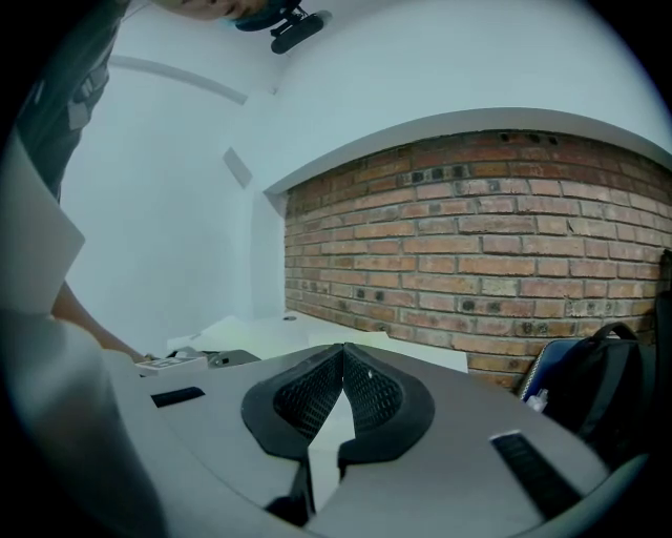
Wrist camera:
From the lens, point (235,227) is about 82.0 centimeters away.
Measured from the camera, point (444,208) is 41.8 centimeters away.
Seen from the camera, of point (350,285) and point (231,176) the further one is point (231,176).
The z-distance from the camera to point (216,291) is 75.1 centimeters.
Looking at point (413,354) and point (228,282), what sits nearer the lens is point (413,354).
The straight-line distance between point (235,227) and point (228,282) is 32.2 centimeters.
